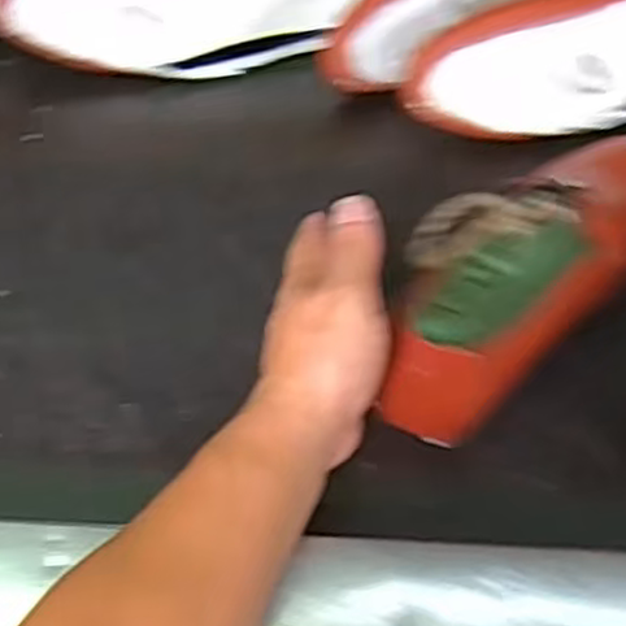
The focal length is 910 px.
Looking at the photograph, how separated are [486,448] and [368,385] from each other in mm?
123

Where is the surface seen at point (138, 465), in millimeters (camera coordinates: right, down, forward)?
(-98, 86, 497)

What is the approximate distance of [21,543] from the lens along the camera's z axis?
0.42 m

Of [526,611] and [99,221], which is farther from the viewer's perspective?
[99,221]

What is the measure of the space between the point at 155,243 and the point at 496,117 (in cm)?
25.4

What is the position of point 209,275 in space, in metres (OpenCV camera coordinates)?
(-0.069, -0.024, 0.598)

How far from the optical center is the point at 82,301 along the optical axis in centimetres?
57.0

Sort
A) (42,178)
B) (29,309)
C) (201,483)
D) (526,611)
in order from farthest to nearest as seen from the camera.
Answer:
(42,178), (29,309), (526,611), (201,483)

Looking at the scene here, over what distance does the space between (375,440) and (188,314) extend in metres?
0.14

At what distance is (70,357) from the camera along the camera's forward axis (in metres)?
0.54

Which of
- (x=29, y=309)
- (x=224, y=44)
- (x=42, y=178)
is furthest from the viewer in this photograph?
(x=224, y=44)

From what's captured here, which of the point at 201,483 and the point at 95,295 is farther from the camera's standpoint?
the point at 95,295

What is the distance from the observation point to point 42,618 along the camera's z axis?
303 millimetres

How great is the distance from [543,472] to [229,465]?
219mm

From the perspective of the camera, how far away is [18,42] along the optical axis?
0.68 metres

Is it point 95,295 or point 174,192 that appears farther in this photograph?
point 174,192

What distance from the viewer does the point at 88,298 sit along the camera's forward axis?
571mm

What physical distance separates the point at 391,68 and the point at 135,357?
0.29 m

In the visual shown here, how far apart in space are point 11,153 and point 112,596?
1.336ft

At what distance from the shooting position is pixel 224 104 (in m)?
0.71

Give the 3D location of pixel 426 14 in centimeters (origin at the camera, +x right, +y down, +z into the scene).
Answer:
(7.6, -20.8, 68.7)

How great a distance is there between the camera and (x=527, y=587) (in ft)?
1.44

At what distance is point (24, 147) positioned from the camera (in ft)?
2.08
